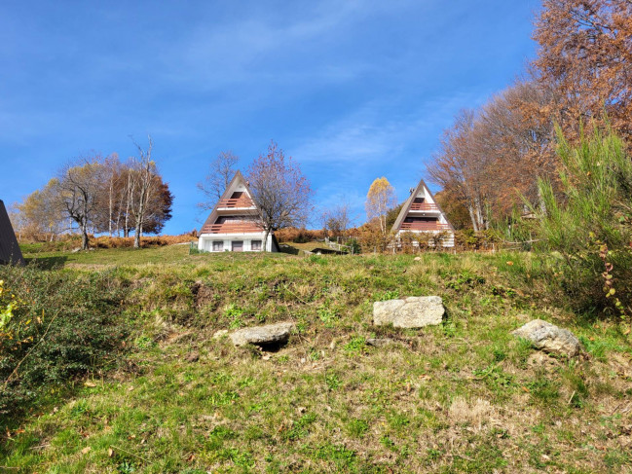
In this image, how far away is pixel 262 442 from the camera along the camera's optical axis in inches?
217

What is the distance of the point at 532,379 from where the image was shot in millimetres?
6698

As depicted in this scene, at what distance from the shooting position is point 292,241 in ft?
151

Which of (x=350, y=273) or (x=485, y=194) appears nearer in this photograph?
(x=350, y=273)

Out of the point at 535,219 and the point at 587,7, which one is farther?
the point at 587,7

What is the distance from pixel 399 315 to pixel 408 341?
71cm

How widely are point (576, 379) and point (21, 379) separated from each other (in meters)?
10.2

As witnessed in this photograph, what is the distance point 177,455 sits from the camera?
17.3 feet

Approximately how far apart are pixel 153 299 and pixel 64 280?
2.94 meters

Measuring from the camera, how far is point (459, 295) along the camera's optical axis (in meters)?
10.3

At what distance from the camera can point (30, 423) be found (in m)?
6.21

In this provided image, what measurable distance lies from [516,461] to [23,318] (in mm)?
10087

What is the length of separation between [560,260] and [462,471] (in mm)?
5933

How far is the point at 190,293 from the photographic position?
35.4ft

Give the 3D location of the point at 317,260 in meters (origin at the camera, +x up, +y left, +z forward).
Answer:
(-0.87, -0.07, 13.95)

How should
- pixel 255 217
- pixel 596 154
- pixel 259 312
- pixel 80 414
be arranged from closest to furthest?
pixel 80 414
pixel 596 154
pixel 259 312
pixel 255 217

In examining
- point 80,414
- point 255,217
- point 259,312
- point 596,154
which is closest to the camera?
point 80,414

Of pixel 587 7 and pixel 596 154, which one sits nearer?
pixel 596 154

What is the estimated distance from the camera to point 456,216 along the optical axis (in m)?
45.1

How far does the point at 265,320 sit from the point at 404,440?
503cm

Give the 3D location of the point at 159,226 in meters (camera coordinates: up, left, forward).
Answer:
(1.65, 24.29, 58.06)

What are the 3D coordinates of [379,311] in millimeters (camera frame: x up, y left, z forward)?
(-1826, -1541, 9115)

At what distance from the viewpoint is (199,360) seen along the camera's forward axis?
8261mm
